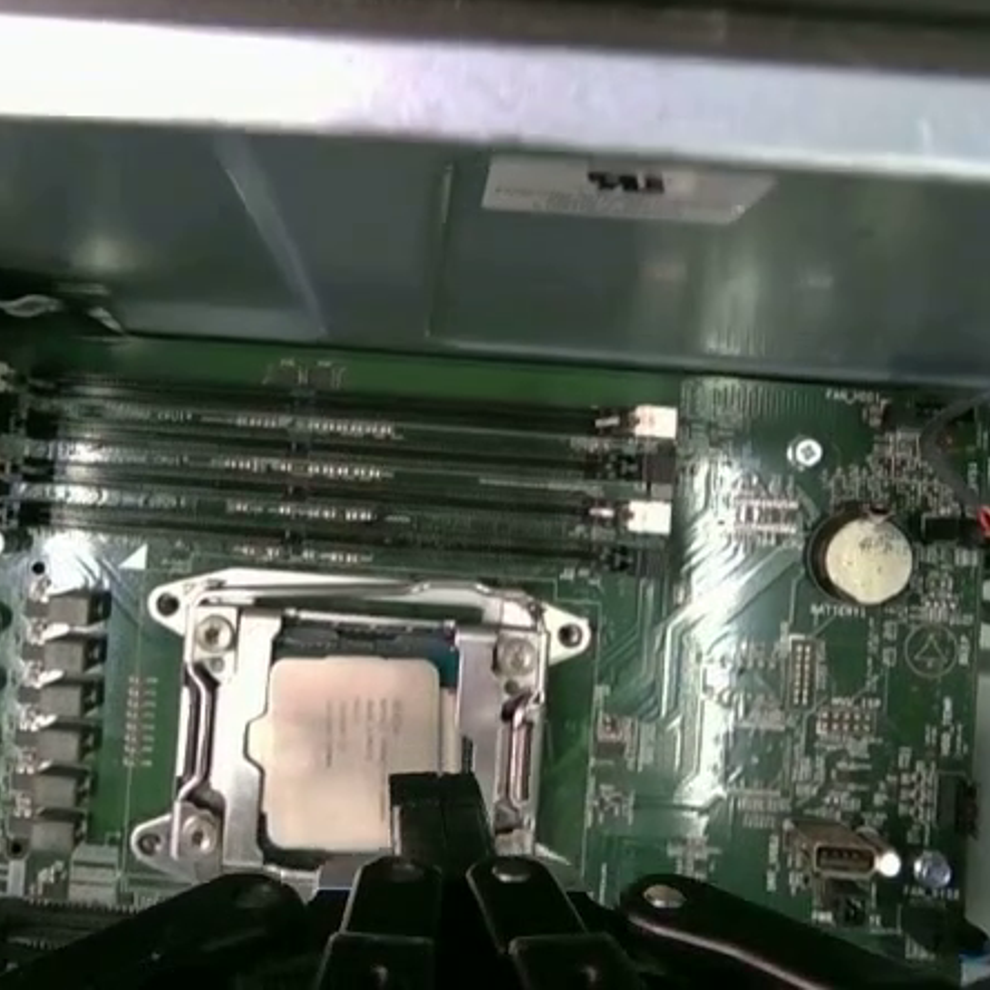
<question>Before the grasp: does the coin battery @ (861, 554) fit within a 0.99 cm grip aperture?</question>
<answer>No.</answer>
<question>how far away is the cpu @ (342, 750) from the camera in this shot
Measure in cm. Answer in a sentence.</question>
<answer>Along the camera's viewing axis, the cpu @ (342, 750) is 19.8 cm out.</answer>
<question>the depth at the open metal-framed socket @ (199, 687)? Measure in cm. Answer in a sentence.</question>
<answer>The camera sees the open metal-framed socket @ (199, 687) at a depth of 20.2 cm.</answer>
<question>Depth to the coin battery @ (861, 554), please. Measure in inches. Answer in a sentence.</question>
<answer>The coin battery @ (861, 554) has a depth from the camera of 7.9 in.</answer>
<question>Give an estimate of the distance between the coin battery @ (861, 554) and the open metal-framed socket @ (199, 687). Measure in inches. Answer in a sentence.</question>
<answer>The coin battery @ (861, 554) and the open metal-framed socket @ (199, 687) are 6.1 in apart.</answer>
